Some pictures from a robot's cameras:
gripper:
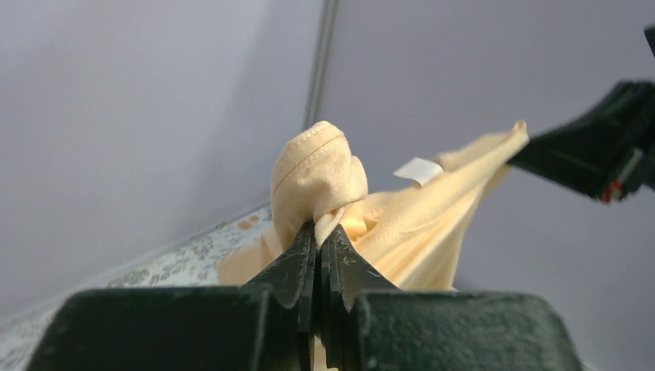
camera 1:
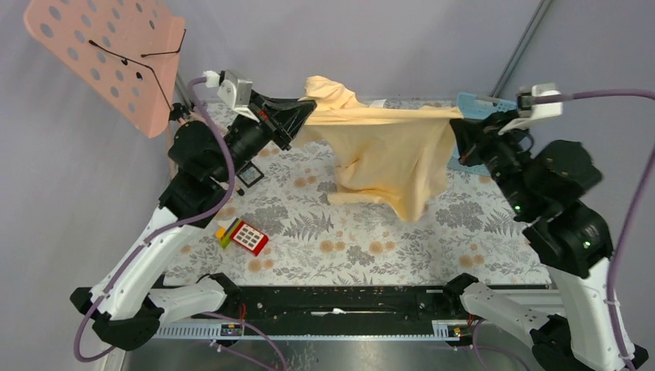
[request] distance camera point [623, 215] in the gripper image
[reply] 0.616 metres
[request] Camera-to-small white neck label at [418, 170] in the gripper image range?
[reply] 0.246 metres
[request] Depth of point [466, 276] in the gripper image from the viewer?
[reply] 0.858 metres
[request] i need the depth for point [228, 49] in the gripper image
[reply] 0.675 metres
